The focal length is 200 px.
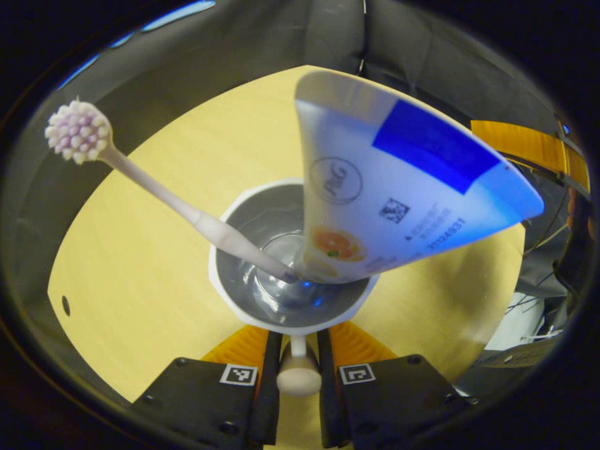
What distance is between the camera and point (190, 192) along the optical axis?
0.241 metres

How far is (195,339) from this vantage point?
0.178 meters

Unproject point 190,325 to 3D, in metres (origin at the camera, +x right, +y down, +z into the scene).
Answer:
(-0.130, 0.136, 0.184)

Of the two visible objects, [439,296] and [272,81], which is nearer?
[439,296]

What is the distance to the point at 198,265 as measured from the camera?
20.9 centimetres

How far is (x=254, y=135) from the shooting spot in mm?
281

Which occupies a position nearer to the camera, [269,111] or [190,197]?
[190,197]

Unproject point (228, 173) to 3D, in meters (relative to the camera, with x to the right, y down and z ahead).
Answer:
(-0.097, -0.081, 0.253)

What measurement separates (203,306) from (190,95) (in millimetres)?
498

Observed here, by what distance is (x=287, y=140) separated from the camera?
10.85 inches

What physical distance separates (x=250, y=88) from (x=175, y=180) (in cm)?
30.6

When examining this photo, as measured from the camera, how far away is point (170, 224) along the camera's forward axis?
8.87 inches

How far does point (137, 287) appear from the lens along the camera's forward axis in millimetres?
195

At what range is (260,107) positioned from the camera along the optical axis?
1.029ft

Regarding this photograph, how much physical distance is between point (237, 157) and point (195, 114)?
0.200 metres

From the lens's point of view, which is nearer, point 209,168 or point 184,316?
point 184,316

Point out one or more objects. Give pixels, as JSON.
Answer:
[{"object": "toothbrush", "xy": [142, 177]}, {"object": "cup", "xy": [243, 294]}]
